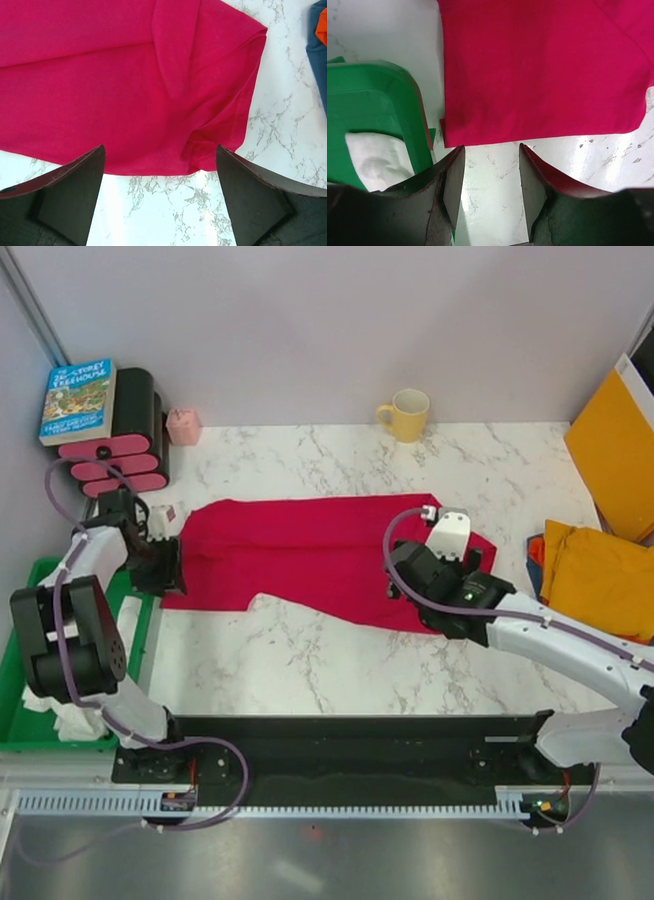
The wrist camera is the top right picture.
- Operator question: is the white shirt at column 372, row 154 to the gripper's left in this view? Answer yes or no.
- yes
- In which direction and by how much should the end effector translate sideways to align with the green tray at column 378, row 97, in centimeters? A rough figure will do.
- 8 cm left
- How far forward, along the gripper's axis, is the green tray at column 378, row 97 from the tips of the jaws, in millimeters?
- 29 mm
